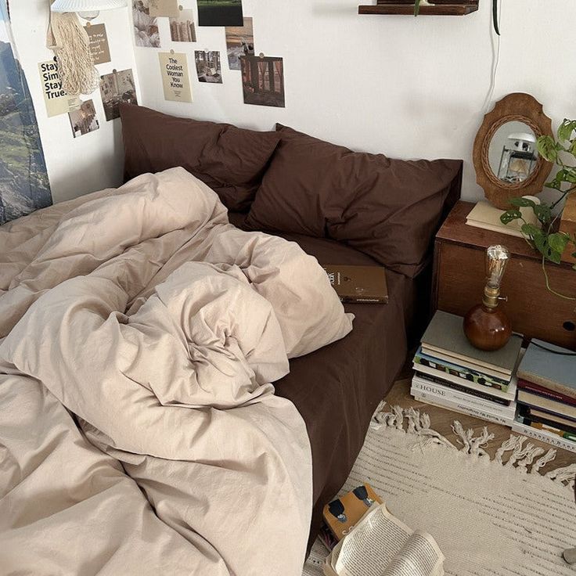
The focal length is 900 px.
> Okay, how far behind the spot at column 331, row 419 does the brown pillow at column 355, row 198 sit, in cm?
about 50 cm
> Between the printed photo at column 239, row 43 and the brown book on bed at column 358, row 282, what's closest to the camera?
the brown book on bed
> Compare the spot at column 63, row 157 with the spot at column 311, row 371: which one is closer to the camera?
the spot at column 311, row 371
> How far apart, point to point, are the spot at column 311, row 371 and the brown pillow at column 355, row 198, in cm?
about 68 cm
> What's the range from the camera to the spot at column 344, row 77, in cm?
about 289 cm
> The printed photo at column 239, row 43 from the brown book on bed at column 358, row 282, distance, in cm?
about 98 cm
